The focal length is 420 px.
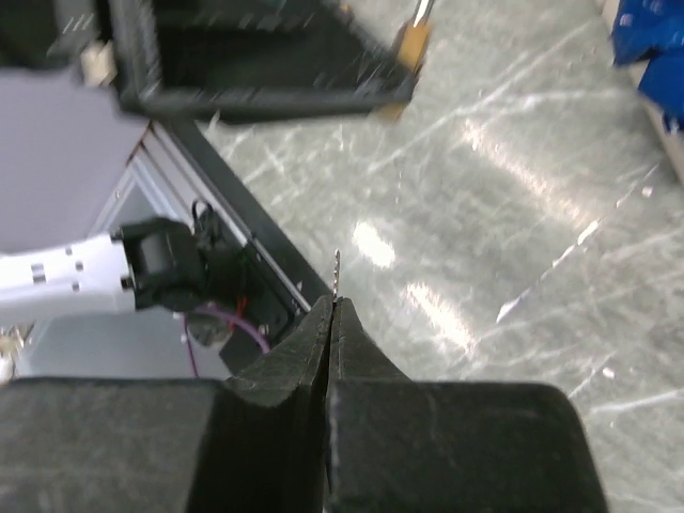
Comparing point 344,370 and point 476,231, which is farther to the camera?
point 476,231

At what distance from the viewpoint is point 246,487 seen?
44 mm

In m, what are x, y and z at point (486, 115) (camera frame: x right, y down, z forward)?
(0.127, -0.128, 0.387)

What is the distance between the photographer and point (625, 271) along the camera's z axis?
32.1 cm

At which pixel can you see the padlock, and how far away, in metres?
[413, 41], 0.139 metres

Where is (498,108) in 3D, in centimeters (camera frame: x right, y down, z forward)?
(13.6, -13.3, 38.2)

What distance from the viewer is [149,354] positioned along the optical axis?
0.589 meters

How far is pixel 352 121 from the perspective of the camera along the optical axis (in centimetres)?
46.1

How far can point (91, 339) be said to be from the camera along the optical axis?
26.23 inches

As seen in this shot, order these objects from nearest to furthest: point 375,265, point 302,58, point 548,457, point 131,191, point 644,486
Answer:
point 548,457 → point 302,58 → point 644,486 → point 375,265 → point 131,191

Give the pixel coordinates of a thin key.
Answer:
(336, 270)

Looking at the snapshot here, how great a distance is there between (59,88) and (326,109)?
0.549 meters

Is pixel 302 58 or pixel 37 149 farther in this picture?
pixel 37 149

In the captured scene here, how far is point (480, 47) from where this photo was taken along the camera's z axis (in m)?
0.396

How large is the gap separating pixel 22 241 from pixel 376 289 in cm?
57.2

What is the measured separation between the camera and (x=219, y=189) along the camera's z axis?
0.559 meters

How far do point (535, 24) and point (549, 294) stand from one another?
0.791 ft

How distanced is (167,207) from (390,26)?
384mm

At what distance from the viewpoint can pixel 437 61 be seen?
41.7cm
